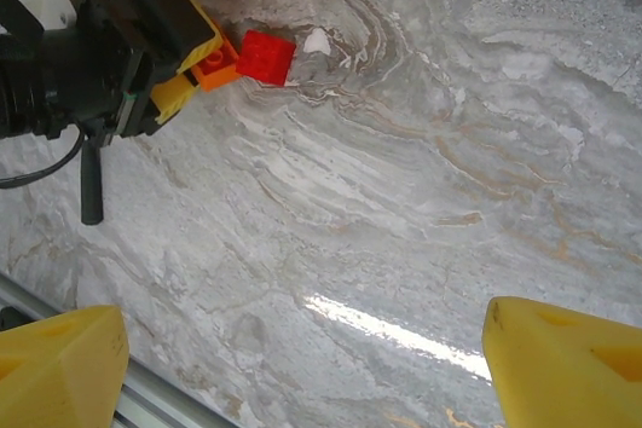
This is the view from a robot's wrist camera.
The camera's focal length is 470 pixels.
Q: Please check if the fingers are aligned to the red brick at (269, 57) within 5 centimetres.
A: yep
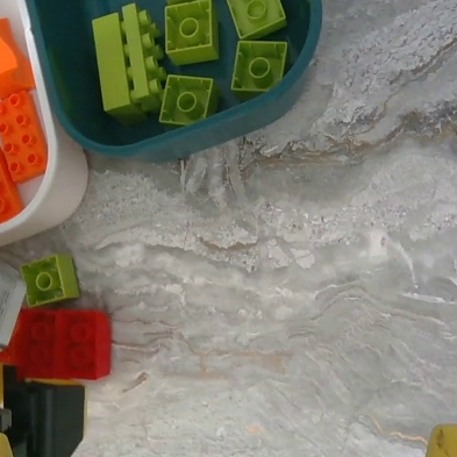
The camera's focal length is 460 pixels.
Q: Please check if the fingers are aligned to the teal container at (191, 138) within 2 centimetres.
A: nope
